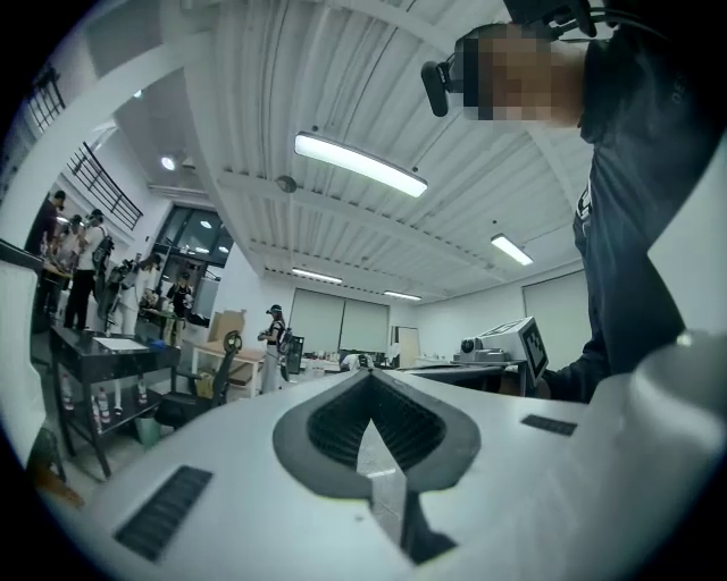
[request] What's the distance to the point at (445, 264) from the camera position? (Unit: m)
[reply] 3.277 m
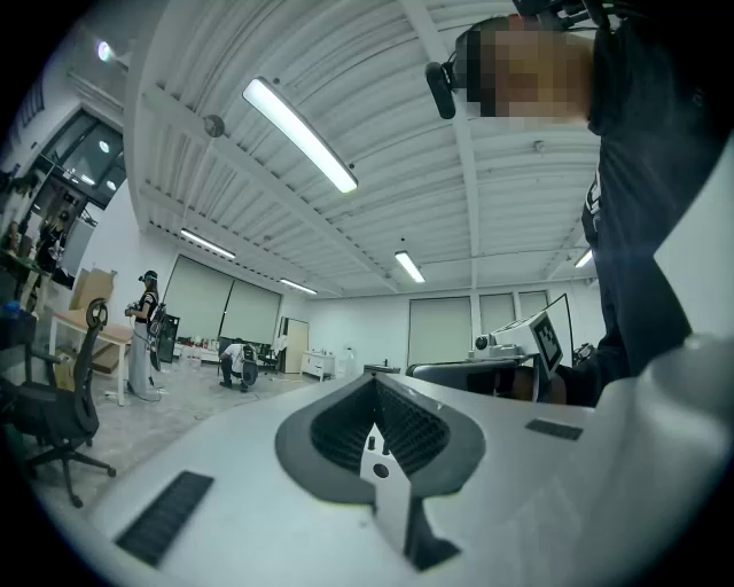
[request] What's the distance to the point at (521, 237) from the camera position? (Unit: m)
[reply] 2.049 m
